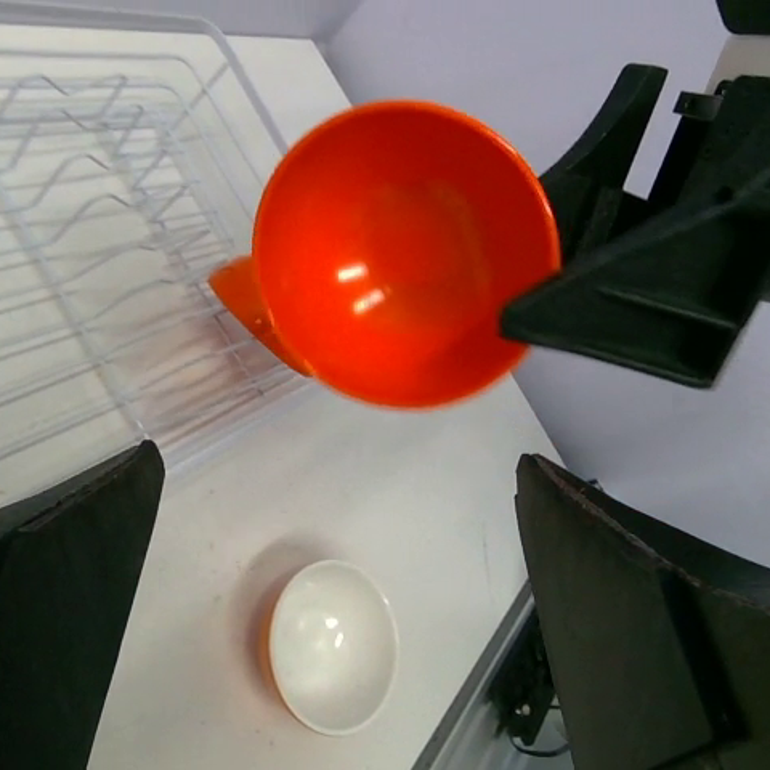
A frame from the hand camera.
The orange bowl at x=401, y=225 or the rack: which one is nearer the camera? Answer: orange bowl
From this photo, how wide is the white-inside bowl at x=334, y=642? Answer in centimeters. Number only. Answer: 9.7
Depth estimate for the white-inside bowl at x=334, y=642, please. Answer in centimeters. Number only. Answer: 49.7
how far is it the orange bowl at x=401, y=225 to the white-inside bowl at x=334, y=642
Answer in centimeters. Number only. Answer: 36.3
